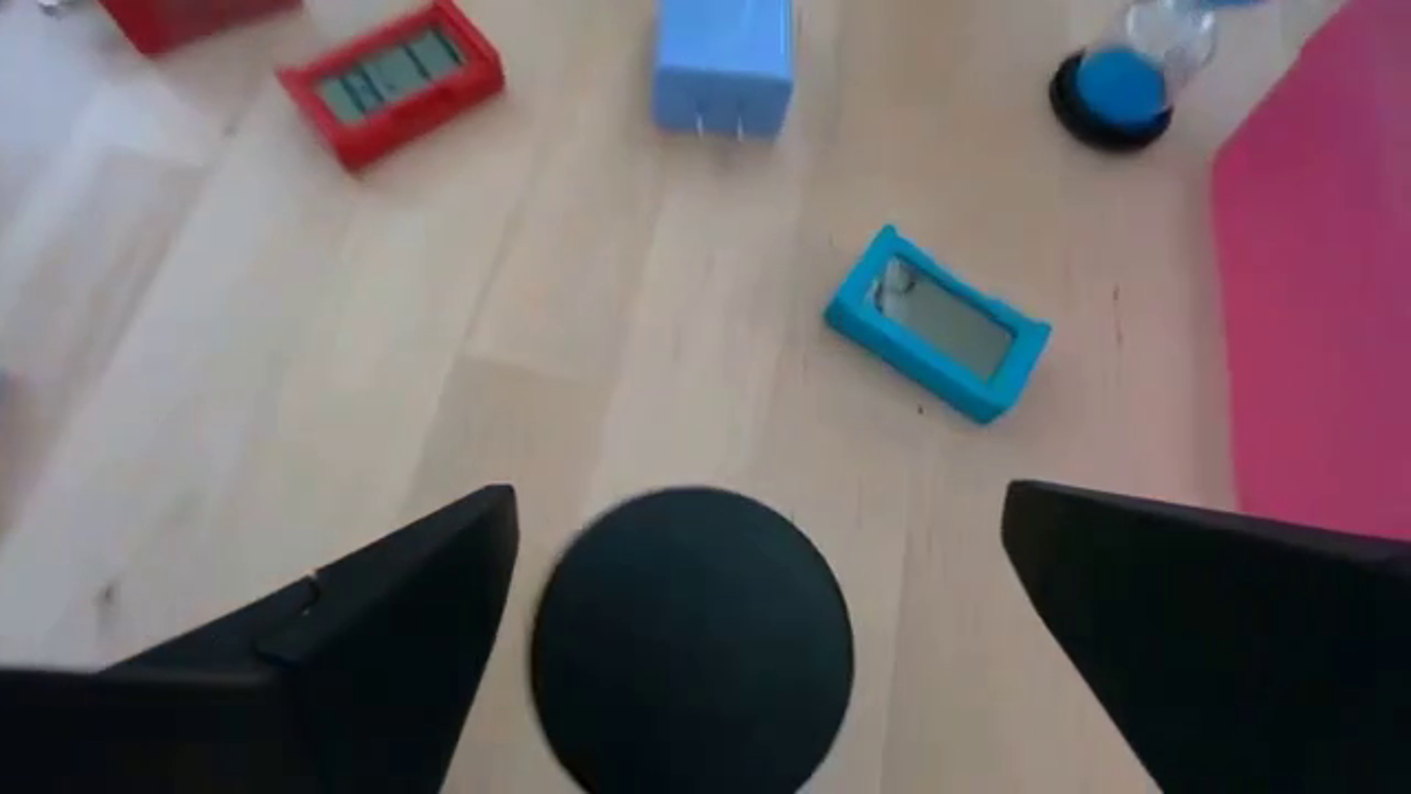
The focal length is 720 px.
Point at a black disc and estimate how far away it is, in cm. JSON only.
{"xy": [693, 629], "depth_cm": 10.0}
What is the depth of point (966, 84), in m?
0.274
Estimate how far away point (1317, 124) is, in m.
0.221
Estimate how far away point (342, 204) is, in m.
0.228
